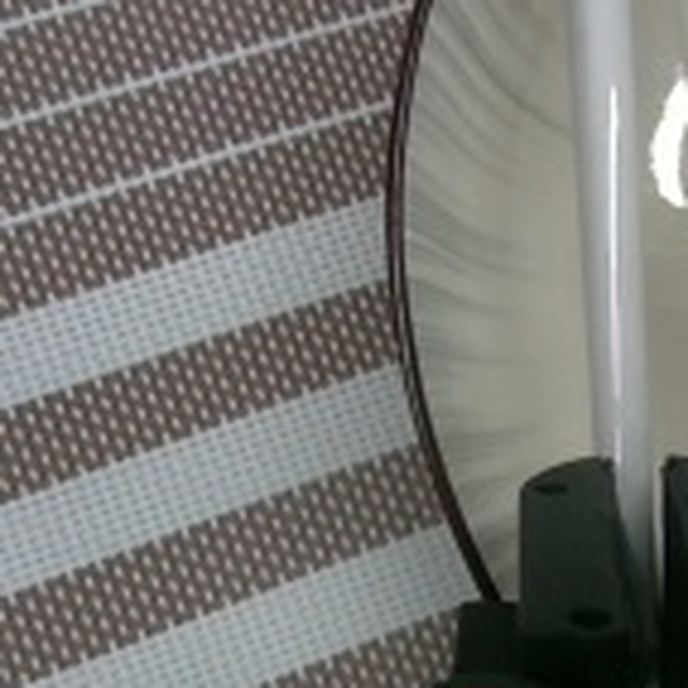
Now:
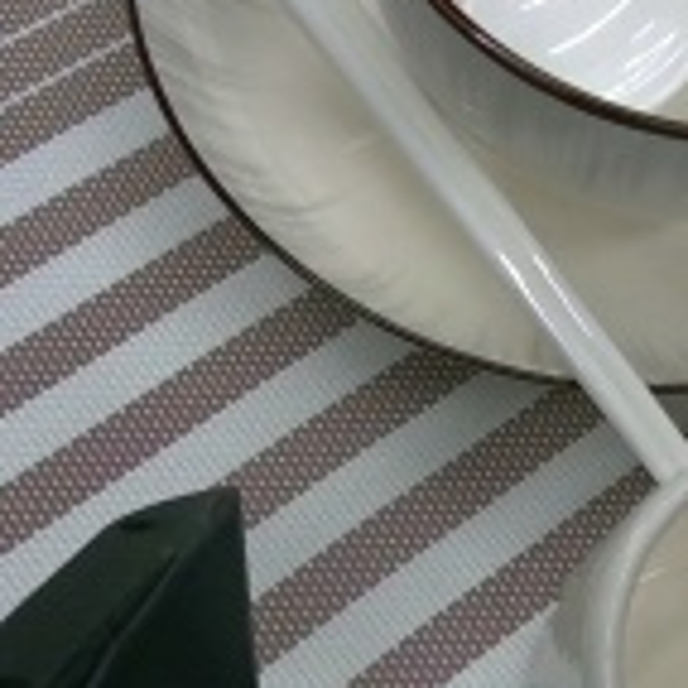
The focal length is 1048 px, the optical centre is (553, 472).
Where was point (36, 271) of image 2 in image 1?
[142, 457]
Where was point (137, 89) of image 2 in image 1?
[353, 197]
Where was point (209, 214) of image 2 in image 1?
[410, 426]
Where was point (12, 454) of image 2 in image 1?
out of view
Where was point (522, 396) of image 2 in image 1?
out of view
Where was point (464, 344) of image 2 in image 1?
out of view
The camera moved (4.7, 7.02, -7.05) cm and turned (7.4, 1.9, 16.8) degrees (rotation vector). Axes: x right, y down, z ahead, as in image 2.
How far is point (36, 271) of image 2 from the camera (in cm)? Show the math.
Match in image 1: (142, 457)
Lens distortion: small
Corrected for the turn = (142, 457) rotated by (-7.4, -1.9, -16.8) degrees = (129, 720)
Shift in y = 720 − 271 = 449 px
Pixels from centre = 720 − 472 = 248 px
Depth = (focal length × move down − pixels from centre × move ahead) ÷ shift = (1048 × 7.02 − 248 × (-7.05)) ÷ 449 = (7356.96 − (-1748.4)) ÷ 449 = 9105.36 ÷ 449 = 20.3 cm
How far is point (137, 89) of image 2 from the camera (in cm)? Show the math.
Match in image 1: (353, 197)
Lens distortion: small
Corrected for the turn = (353, 197) rotated by (-7.4, -1.9, -16.8) degrees = (271, 407)
Shift in y = 407 − 89 = 318 px
Pixels from centre = 407 − 472 = -65 px
Depth = (focal length × move down − pixels from centre × move ahead) ÷ shift = (1048 × 7.02 − (-65) × (-7.05)) ÷ 318 = (7356.96 − 458.25) ÷ 318 = 6898.71 ÷ 318 = 21.7 cm
